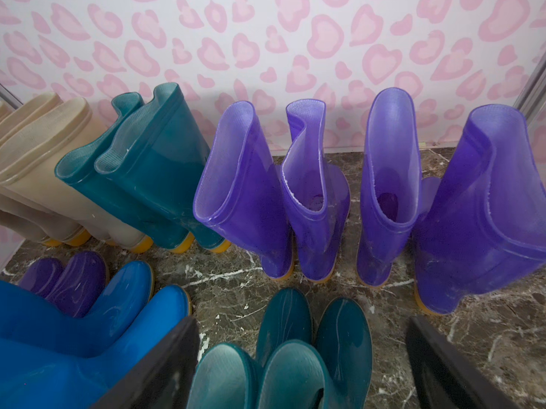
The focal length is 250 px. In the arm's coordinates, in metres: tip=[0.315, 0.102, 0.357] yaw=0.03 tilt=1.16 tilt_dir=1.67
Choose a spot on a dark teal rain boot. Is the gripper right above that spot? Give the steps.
Dark teal rain boot: at (289, 314)
Where the gripper would land: (338, 387)
Gap right in the picture: about -0.066 m
Gap up in the picture: about 0.083 m
Picture right, in the arm's axes = (cos(yaw), sin(yaw)) = (cos(0.03), sin(0.03)) = (1.000, 0.030)
Picture up, in the arm's axes = (-sin(yaw), cos(yaw)) = (-0.030, 1.000)
Move = gap right * picture right + gap up * picture up = -0.066 * (1.000, 0.030) + 0.083 * (-0.030, 1.000) = (-0.068, 0.081) m
New position = tip + move = (0.315, 0.102) + (-0.068, 0.081) = (0.247, 0.183) m
Length of the move = sqrt((-0.068)^2 + 0.081^2) = 0.106 m
Lined up (within 0.02 m)? 0.106 >= 0.02, so no
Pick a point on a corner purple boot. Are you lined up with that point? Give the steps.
Corner purple boot: at (491, 232)
Where the gripper would land: (338, 387)
Gap right in the picture: about 0.135 m
Gap up in the picture: about 0.076 m
Picture right, in the arm's axes = (cos(yaw), sin(yaw)) = (cos(0.03), sin(0.03)) = (1.000, 0.030)
Picture up, in the arm's axes = (-sin(yaw), cos(yaw)) = (-0.030, 1.000)
Move = gap right * picture right + gap up * picture up = 0.135 * (1.000, 0.030) + 0.076 * (-0.030, 1.000) = (0.133, 0.080) m
New position = tip + move = (0.315, 0.102) + (0.133, 0.080) = (0.448, 0.182) m
Length of the move = sqrt(0.133^2 + 0.080^2) = 0.155 m
Lined up (within 0.02 m)? 0.155 >= 0.02, so no
